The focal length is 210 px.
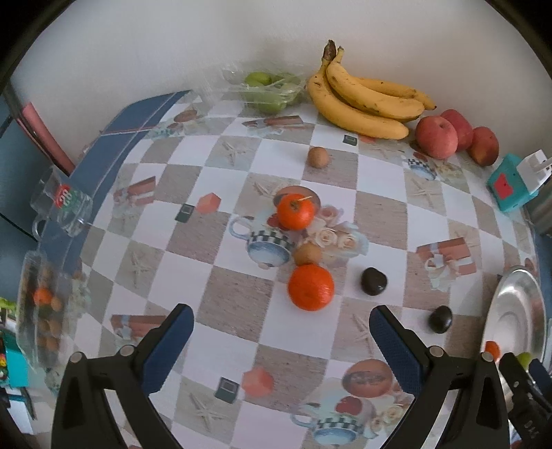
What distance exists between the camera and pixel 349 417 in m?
0.143

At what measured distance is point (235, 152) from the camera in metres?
0.269

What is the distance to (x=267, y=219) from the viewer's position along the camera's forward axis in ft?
0.752

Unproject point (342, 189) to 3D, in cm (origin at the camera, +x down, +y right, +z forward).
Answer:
(-6.3, 7.4, 23.6)

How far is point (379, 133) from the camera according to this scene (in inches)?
10.03

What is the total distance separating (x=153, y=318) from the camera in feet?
0.630

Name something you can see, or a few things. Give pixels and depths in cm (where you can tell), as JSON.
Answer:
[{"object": "glass mug", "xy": [62, 204]}, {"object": "checked tablecloth", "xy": [241, 296], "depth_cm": 19.8}]

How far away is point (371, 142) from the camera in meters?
0.267

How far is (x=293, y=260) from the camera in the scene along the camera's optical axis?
8.26 inches

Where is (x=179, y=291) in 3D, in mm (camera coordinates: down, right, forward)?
(51, -106, 203)

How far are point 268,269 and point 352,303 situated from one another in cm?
8.9

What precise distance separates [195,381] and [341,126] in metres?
0.375

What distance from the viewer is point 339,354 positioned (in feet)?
0.561

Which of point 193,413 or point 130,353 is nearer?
point 130,353

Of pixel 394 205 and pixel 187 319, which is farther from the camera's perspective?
pixel 394 205

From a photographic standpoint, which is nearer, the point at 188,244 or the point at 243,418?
the point at 243,418

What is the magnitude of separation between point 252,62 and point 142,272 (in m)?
0.429

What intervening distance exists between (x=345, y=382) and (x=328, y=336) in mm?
50
